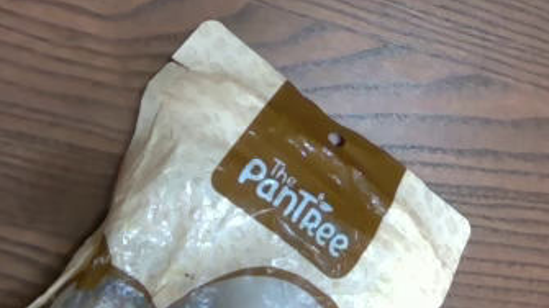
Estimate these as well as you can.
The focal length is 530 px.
Operator: How far do you reckon point (499, 30) is from the brown PanTree pouch at pixel (269, 221)?
A: 14.5 cm B: 27.7 cm
Robot: A
Operator: What's farther from the viewpoint: the brown PanTree pouch at pixel (269, 221) or point (510, 156)?
A: point (510, 156) B: the brown PanTree pouch at pixel (269, 221)
Robot: A
Operator: Do you think point (112, 231) or point (499, 30) is closer to the camera?
A: point (112, 231) B: point (499, 30)
Robot: A
Operator: What is the distance between the camera and point (364, 217)?
A: 22.1 cm B: 14.7 cm
Robot: A
Operator: Point (112, 231) to point (510, 156), how far?
A: 9.0 cm B: 18.4 cm
Robot: B
Operator: Is distance camera to point (186, 17) smaller than 44 cm?
A: No B: Yes
Robot: B
Operator: Measure how far point (400, 225) and point (186, 17) are from each other.
A: 6.5 cm B: 13.0 cm C: 3.2 cm
Robot: B
Operator: how far between point (364, 217) and point (261, 158)
A: 5.0 cm B: 2.6 cm
Robot: A
